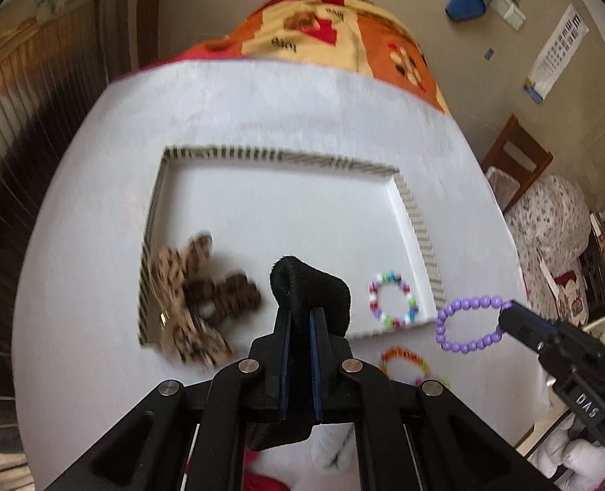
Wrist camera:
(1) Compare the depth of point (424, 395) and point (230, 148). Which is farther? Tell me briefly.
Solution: Probably point (230, 148).
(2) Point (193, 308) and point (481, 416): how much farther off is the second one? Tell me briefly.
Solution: By about 1.6 in.
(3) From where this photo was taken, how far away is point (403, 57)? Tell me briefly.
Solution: Its depth is about 18.6 in.
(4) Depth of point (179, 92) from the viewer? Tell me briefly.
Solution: Maybe 12.8 in.
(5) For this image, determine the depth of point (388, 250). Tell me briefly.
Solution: Estimated at 12.9 in.
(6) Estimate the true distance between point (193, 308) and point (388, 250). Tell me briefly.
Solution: 9.7 in or so.
